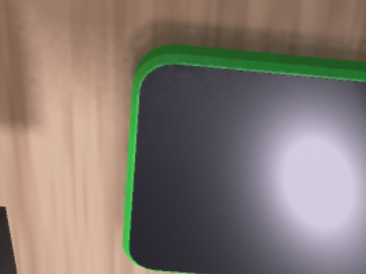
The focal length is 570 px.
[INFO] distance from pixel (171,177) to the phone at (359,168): 4.8 cm
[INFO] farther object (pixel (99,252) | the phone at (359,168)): Pixel (99,252)
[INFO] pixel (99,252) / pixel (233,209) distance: 4.7 cm
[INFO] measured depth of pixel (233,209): 15.4 cm
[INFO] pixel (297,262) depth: 16.5 cm
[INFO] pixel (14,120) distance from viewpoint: 14.9 cm
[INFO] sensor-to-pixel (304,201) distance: 15.2 cm
